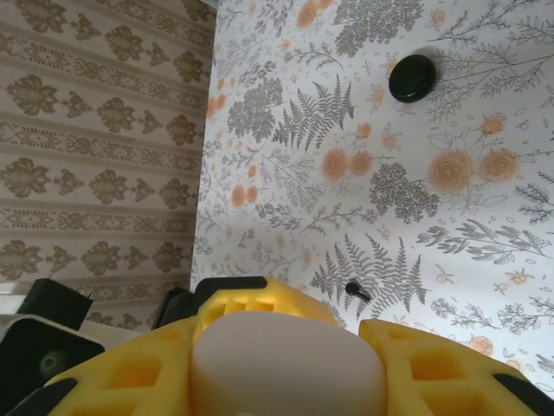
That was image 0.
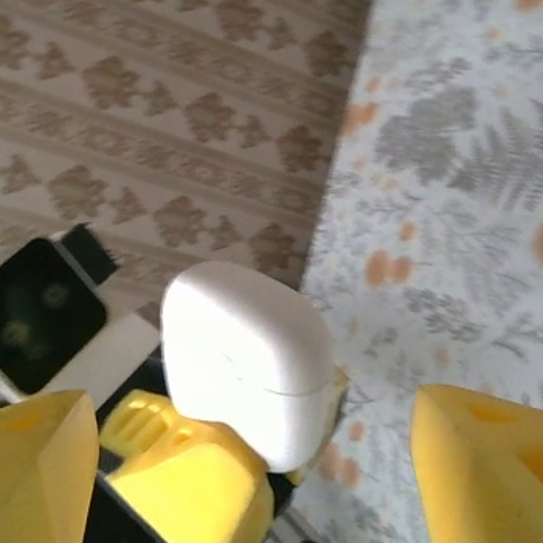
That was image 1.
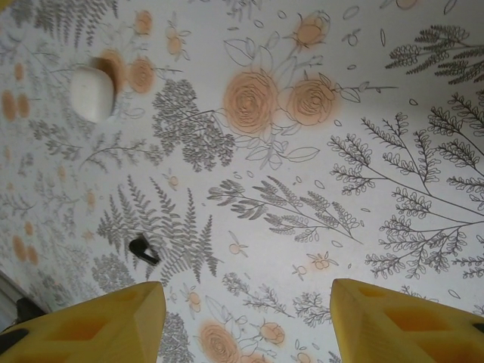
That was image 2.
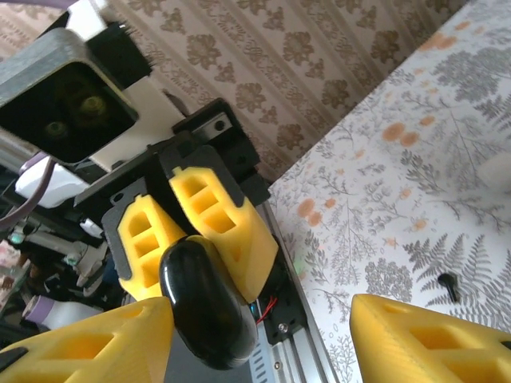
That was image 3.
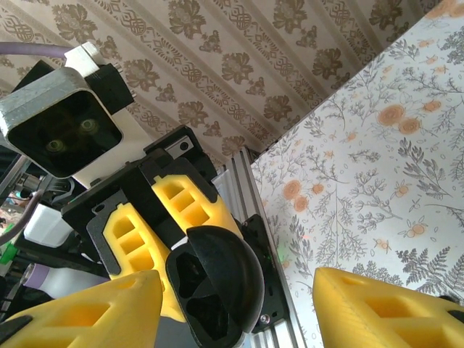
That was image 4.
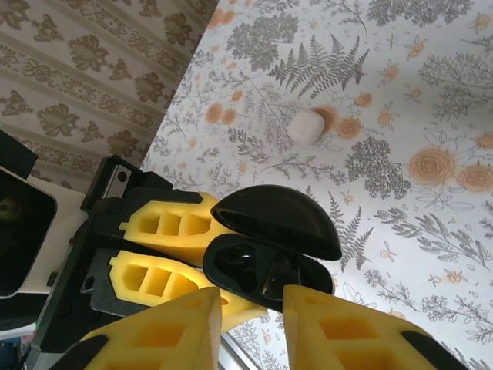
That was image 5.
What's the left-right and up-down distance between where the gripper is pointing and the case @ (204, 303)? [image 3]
Left by 2cm, up by 0cm.
